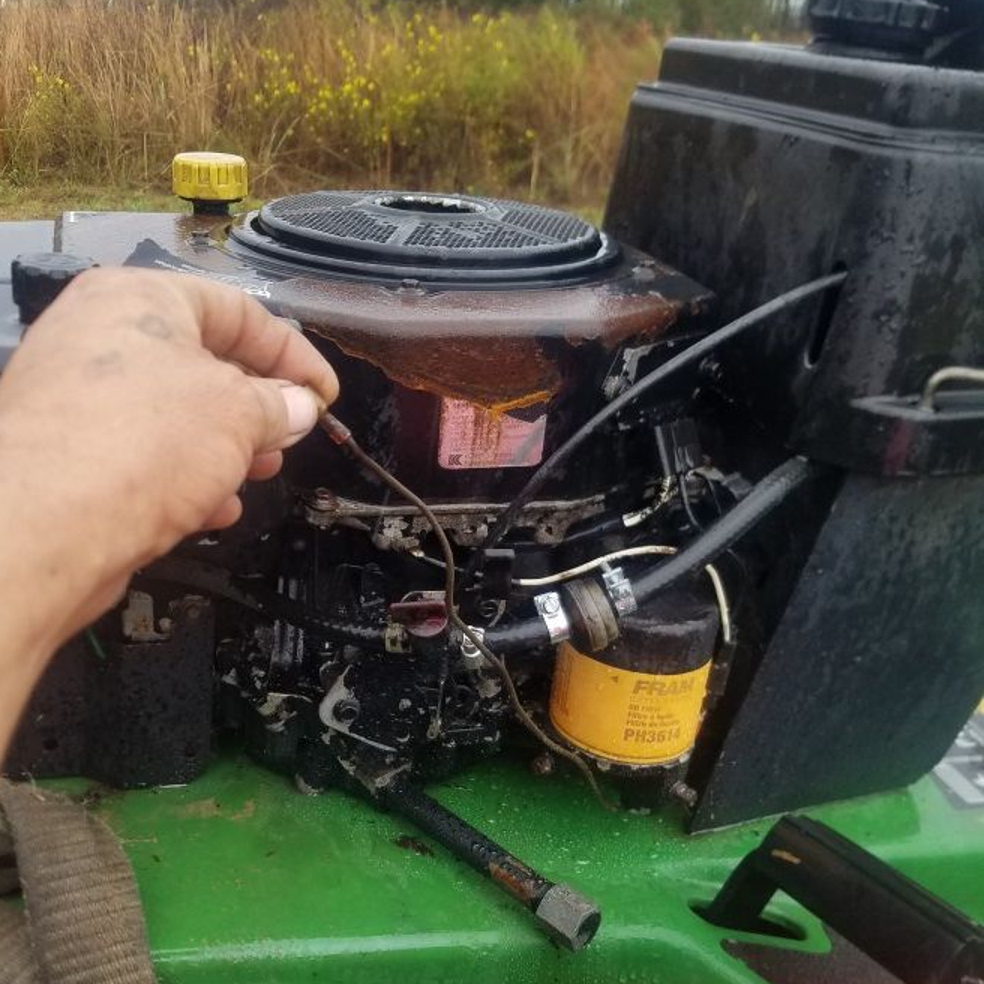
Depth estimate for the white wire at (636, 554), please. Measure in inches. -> The camera is 31.6 inches from the white wire at (636, 554).
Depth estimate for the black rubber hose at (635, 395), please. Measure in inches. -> The camera is 30.2 inches from the black rubber hose at (635, 395).
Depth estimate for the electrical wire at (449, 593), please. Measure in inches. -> The camera is 29.3 inches from the electrical wire at (449, 593).
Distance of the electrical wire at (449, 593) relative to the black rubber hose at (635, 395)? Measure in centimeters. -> About 12.4 centimeters.
